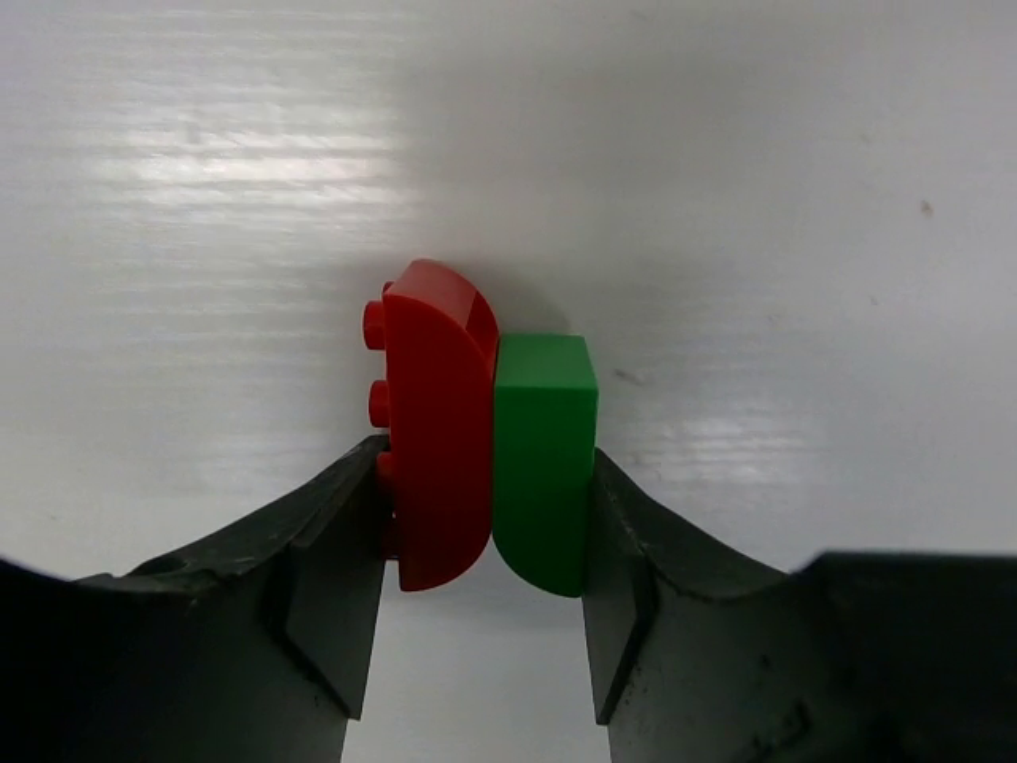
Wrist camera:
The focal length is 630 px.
The maximum extent of the green brick is roughly 5.4 centimeters.
The green brick is roughly 1.9 centimeters across.
